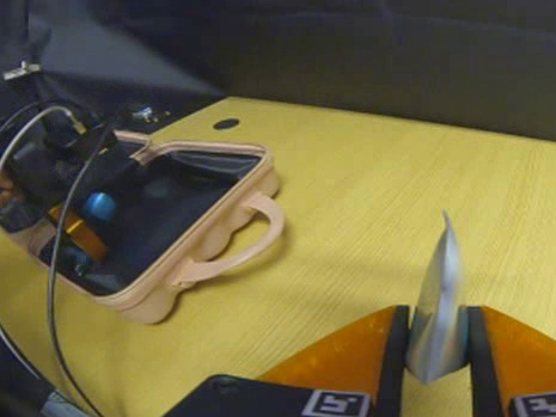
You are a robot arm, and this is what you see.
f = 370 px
What's the distance to point x=426, y=319 from the camera position in millimetres?
111 mm.
Quick one: depth of point x=171, y=232 in millimetres?
458 mm.
Could you tell me how far apart point x=309, y=196 and point x=319, y=357 really are in millimetres?
375 mm.
For this image, is point x=309, y=196 less than 900 mm away from the camera?
Yes.
Estimate the camera's range to point x=505, y=416. (in millimetres)
58 mm.
How much depth separates point x=319, y=357 from point x=408, y=35 in millimetres?
337 mm.
